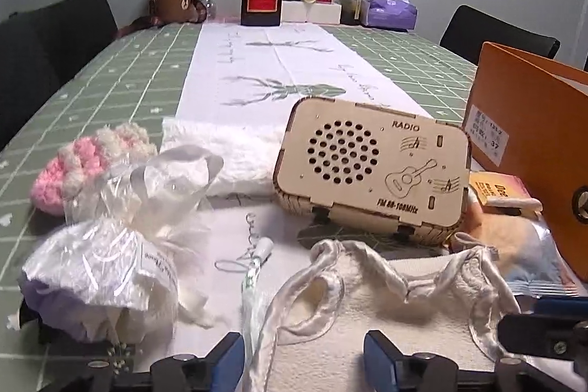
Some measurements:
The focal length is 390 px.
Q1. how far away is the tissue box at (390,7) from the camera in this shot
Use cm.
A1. I'd say 93.5 cm.

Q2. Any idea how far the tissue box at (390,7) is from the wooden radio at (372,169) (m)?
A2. It's about 0.970 m.

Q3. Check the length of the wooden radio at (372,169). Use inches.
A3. Around 4.5 in long.

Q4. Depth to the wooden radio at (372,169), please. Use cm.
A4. Roughly 22.2 cm.

